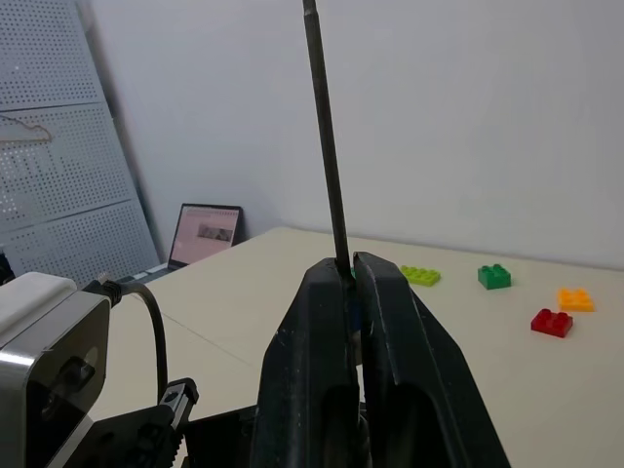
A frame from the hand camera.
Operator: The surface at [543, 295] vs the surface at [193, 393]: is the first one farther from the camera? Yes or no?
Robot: Yes
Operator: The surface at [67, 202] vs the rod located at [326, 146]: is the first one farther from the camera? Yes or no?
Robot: Yes
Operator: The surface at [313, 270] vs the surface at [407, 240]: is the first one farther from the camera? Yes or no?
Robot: No
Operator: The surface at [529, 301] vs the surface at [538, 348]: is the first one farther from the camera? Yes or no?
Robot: Yes
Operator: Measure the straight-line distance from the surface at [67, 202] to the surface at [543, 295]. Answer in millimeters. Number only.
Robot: 1442
